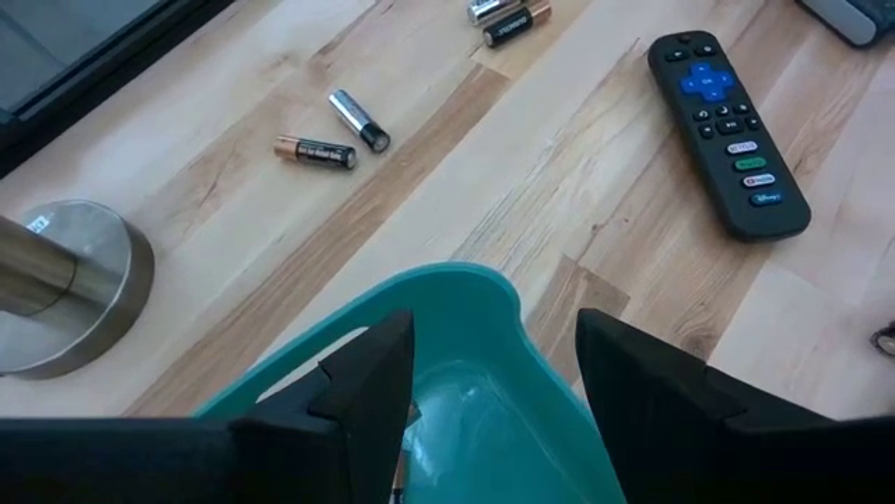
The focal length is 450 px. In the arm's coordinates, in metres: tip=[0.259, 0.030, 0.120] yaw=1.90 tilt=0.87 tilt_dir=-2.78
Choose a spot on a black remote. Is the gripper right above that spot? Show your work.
Black remote: pixel (727, 133)
Where the gripper would land: (484, 422)
Error right in the picture ≈ 0.134 m
Error up in the picture ≈ 0.138 m
Picture right, in the arm's axes = (cos(yaw), sin(yaw)) = (cos(1.90), sin(1.90)) = (-0.323, 0.946)
Picture up, in the arm's axes = (-sin(yaw), cos(yaw)) = (-0.946, -0.323)
Move = error right × picture right + error up × picture up = 0.134 × (-0.323, 0.946) + 0.138 × (-0.946, -0.323) = (-0.174, 0.082) m
Target = tip + move = (0.259, 0.030) + (-0.174, 0.082) = (0.085, 0.112) m
Distance to move = √((-0.174)² + 0.082²) = 0.192 m
Lined up (within 0.02 m)? 0.192 ≥ 0.02, so no
